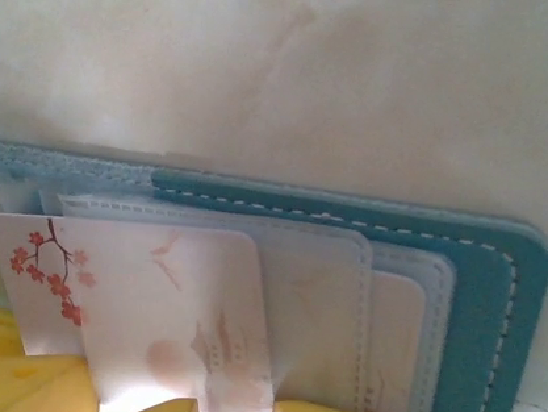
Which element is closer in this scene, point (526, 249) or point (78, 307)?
point (526, 249)

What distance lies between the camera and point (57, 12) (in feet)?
0.263

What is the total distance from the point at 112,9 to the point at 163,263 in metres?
0.040

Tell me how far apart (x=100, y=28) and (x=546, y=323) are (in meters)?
0.077

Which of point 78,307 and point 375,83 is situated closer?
point 375,83

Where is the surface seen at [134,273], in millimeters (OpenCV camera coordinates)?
(-24, 11, 87)

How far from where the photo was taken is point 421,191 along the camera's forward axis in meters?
0.070

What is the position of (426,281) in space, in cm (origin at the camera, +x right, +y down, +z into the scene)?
(2.0, 1.0, 7.1)

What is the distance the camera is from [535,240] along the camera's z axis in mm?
66

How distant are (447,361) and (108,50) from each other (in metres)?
0.068

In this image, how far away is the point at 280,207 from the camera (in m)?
0.077

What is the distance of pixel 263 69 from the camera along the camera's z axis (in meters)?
0.071

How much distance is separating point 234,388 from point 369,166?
0.047m

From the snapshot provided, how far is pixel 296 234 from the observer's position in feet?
0.249

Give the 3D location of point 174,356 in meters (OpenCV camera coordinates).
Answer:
(-0.018, 0.027, 0.091)

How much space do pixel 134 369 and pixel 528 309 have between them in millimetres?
68

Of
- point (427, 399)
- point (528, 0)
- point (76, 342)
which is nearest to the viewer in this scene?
point (528, 0)

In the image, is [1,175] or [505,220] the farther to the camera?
[1,175]

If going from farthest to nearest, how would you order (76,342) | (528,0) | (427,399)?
(76,342)
(427,399)
(528,0)

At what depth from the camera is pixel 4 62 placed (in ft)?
0.291

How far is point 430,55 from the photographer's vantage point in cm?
6.2

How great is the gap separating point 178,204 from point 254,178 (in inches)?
0.52

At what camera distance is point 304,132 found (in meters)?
0.073
